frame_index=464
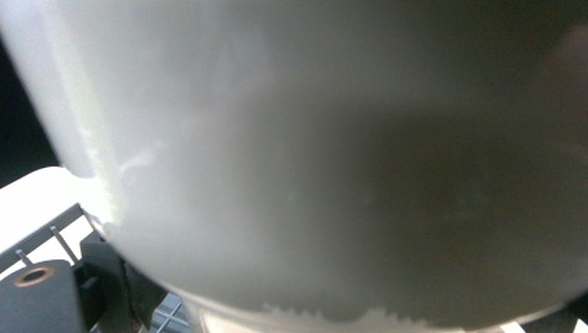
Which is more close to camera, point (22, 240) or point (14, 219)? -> Point (22, 240).
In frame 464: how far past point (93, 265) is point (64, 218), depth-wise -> The gap is 4.3 inches.
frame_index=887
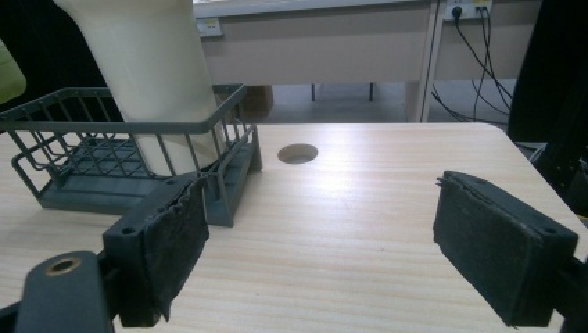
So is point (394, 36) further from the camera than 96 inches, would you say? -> No.
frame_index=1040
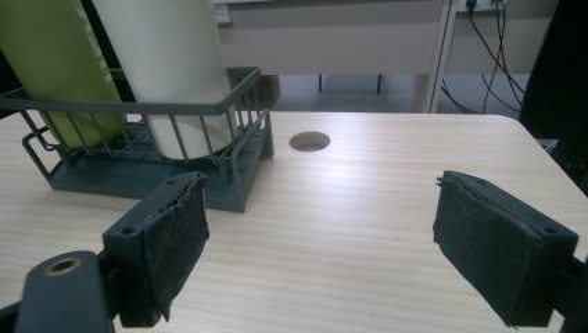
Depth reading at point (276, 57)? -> Maybe 60.8 inches.
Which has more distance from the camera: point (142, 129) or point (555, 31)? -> Point (555, 31) is deeper.
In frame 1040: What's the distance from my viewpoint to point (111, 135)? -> Somewhere near 12.2 inches.
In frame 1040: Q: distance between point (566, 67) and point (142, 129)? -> I get 53.1 inches.
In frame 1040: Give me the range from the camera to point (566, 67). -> Maybe 40.8 inches.
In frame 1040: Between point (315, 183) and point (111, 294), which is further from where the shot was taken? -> Point (315, 183) is further away.
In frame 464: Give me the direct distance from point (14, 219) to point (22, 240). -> Roughly 9.5 inches in a straight line.
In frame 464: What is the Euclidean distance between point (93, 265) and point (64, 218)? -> approx 5.6 inches
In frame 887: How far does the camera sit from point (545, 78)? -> Somewhere near 42.4 inches.
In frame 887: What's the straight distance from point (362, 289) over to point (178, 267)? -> Around 6.7 inches, point to point.
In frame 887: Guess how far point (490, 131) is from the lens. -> Around 15.3 inches.
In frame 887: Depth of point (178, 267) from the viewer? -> 3.1 inches or so.
